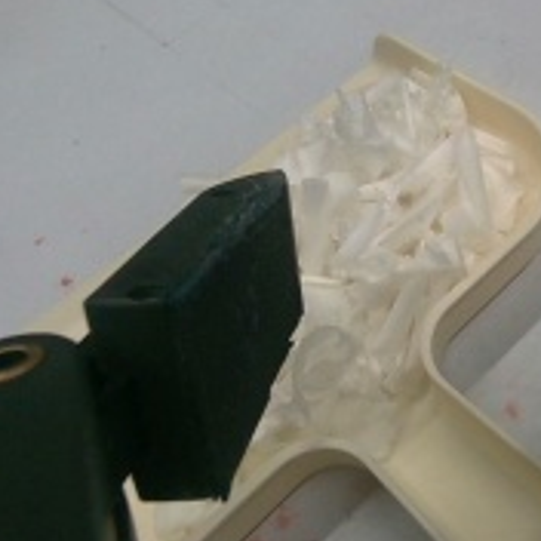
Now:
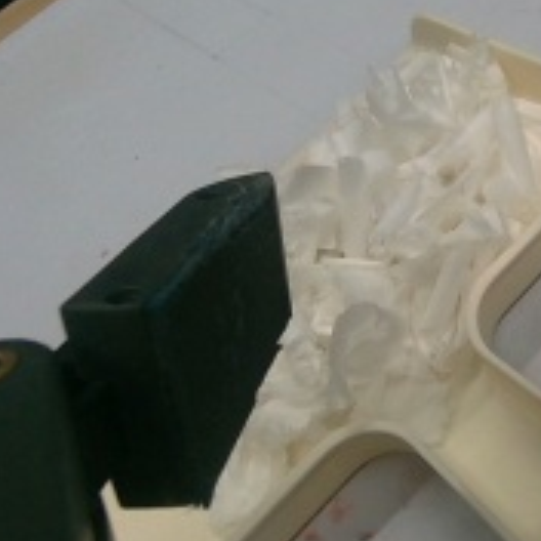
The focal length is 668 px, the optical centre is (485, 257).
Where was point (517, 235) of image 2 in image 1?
[472, 265]
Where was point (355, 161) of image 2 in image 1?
[320, 182]
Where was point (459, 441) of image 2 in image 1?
[404, 457]
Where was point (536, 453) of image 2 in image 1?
[476, 472]
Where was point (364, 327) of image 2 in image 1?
[323, 345]
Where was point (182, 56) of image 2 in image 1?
[130, 40]
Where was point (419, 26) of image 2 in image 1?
[383, 44]
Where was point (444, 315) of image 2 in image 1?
[397, 337]
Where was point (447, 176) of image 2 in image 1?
[405, 201]
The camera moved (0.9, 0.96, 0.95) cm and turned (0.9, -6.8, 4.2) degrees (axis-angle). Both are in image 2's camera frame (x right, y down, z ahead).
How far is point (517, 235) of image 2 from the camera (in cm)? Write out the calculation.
In image 1: (472, 265)
Lens distortion: small
With the camera's turn undone = (472, 265) rotated by (-0.9, 6.8, -4.2) degrees = (552, 274)
Shift in y = 274 − 235 = 39 px
Pixels from centre = 274 − 257 = 17 px
Depth = (focal length × move down − pixels from centre × move ahead) / shift = (668 × 0.96 − 17 × 0.95) / 39 = (641.28 − 16.15) / 39 = 625.13 / 39 = 16.0 cm
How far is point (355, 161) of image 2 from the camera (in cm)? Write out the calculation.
In image 1: (320, 182)
Lens distortion: small
With the camera's turn undone = (320, 182) rotated by (-0.9, 6.8, -4.2) degrees = (398, 203)
Shift in x = 398 − 355 = 43 px
Pixels from centre = 398 − 485 = -87 px
Depth = (focal length × move right − pixels from centre × move ahead) / shift = (668 × 0.9 − (-87) × 0.95) / 43 = (601.2 − (-82.65)) / 43 = 683.85 / 43 = 15.9 cm
